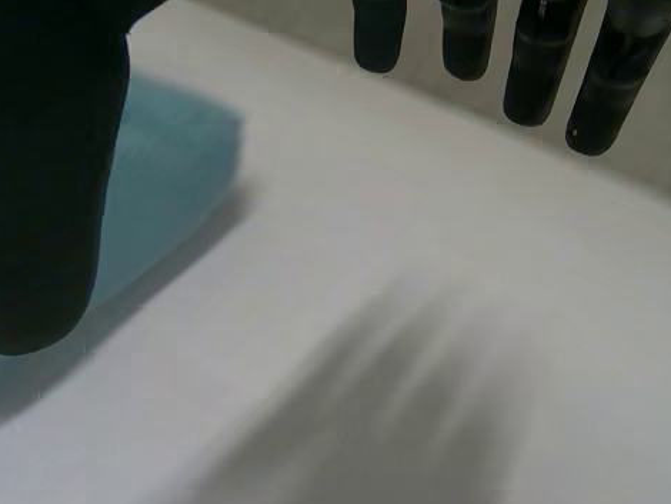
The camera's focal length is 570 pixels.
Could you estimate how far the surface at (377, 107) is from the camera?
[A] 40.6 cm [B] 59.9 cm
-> [B]
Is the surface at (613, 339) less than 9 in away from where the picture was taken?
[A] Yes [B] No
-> [B]
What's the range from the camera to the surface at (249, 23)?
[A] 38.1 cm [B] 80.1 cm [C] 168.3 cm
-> [B]
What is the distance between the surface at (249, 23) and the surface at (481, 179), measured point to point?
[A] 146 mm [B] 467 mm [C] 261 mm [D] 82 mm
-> [B]
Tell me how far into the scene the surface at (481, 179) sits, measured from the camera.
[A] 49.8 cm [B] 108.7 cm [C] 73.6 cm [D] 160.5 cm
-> [A]
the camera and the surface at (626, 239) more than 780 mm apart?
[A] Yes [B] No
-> [B]
